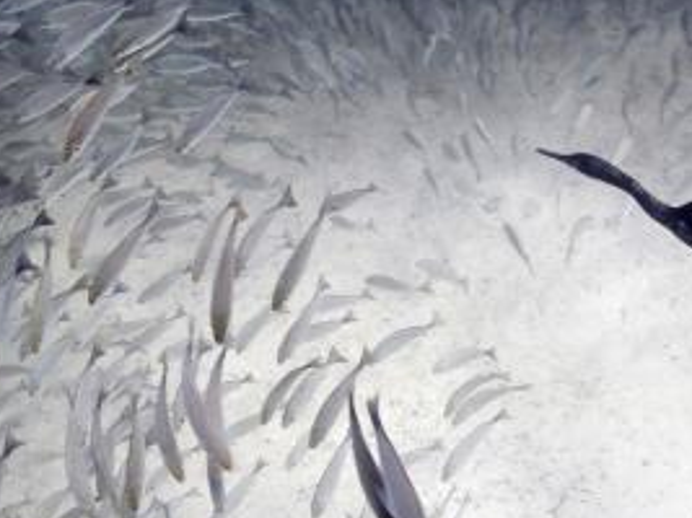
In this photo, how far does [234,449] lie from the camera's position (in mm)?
5569

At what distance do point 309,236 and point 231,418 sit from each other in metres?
2.18

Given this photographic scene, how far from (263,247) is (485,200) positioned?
4.86 ft

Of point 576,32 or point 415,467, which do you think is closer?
point 415,467

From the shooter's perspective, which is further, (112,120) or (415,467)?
(112,120)

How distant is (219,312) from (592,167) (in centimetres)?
145

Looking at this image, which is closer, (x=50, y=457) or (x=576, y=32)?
(x=50, y=457)

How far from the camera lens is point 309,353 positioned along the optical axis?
567 cm

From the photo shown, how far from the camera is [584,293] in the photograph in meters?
5.90

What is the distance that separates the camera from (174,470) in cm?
352

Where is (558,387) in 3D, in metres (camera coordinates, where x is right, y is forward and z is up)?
(1.27, 5.61, -0.77)

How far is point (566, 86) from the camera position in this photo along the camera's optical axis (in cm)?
641

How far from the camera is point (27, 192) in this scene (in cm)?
554

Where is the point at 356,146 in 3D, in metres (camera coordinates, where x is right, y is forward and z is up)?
(0.08, 6.36, 0.76)

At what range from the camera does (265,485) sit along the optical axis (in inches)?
214

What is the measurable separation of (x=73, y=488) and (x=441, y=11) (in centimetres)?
422

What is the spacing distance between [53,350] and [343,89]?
8.99 ft

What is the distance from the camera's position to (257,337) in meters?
5.77

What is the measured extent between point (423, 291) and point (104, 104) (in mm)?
2406

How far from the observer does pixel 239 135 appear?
6.27m

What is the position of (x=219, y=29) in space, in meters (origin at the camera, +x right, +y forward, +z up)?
(-0.91, 6.87, 1.66)
